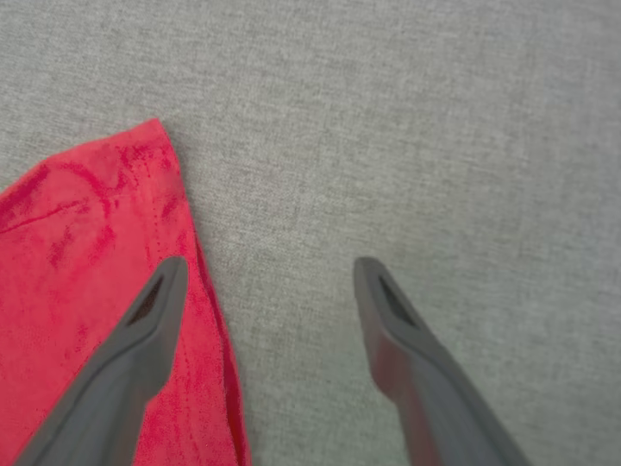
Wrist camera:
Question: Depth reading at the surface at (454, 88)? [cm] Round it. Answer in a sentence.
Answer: The depth of the surface at (454, 88) is 16 cm.

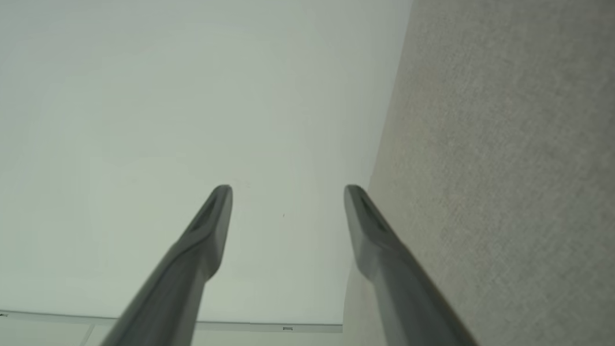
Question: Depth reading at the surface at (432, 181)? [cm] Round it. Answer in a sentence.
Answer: The depth of the surface at (432, 181) is 26 cm.

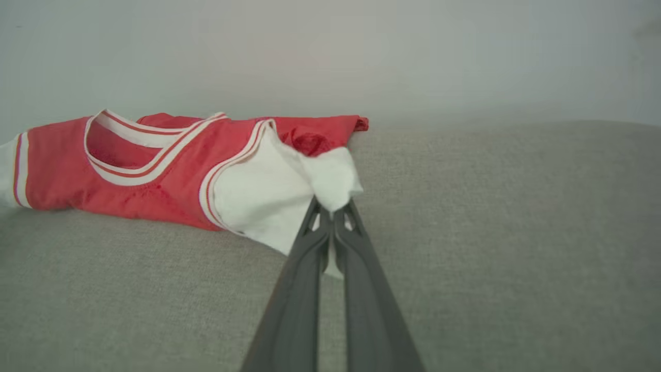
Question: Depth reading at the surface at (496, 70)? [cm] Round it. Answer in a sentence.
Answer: The depth of the surface at (496, 70) is 34 cm.

